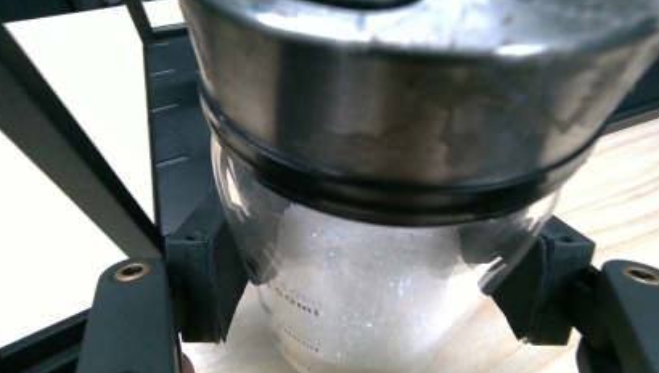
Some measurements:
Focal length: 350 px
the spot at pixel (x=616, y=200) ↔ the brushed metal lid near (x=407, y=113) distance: 0.233m
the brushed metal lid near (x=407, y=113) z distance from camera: 0.037m
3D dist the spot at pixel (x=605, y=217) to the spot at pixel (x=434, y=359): 0.135m
